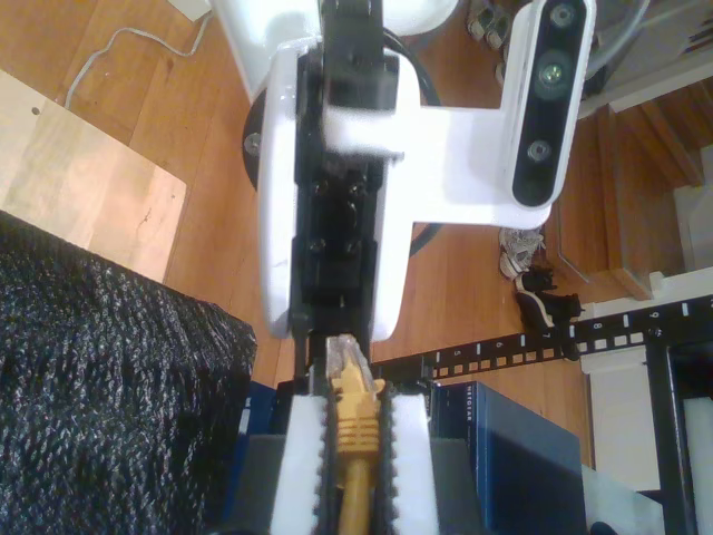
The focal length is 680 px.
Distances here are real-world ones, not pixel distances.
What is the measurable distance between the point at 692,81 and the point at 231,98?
3.338 meters

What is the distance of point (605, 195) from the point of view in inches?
168.89

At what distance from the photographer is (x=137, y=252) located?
772 millimetres

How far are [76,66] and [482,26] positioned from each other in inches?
99.25

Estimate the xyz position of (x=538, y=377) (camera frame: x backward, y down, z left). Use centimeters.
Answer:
(-375.2, 61.6, -95.8)

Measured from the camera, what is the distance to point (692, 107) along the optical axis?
460.0 centimetres

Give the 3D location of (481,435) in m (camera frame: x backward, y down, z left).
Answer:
(-0.579, 0.144, -0.099)

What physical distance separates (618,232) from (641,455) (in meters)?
1.286

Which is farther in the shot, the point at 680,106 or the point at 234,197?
the point at 680,106

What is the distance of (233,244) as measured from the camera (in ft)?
7.163

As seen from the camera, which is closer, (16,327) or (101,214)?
(16,327)

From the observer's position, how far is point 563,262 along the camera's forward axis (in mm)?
3983

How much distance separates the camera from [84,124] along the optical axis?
2.481 ft

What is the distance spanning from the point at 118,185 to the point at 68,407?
318mm

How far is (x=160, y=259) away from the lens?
795 millimetres

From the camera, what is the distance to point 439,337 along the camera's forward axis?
3.129m

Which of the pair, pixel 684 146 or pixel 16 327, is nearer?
pixel 16 327
